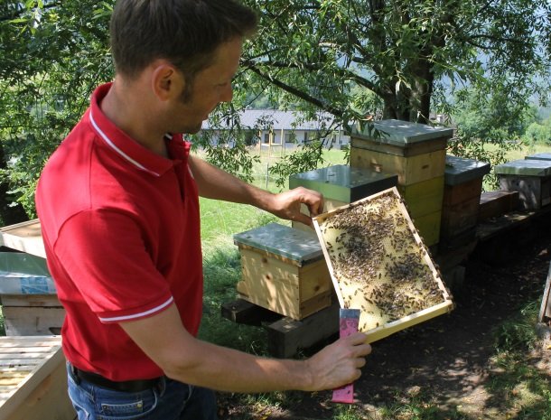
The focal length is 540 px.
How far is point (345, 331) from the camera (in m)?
1.916
